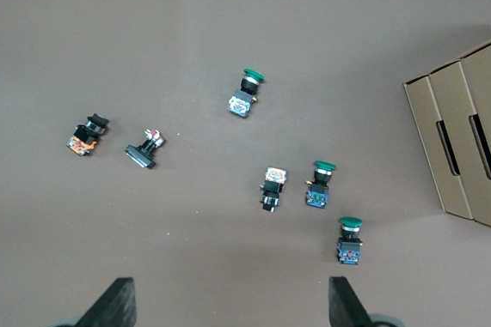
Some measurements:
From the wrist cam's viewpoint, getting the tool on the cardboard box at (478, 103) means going up.
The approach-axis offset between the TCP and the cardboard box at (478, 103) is 0.249 meters.
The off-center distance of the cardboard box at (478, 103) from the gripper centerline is 0.286 meters to the right.
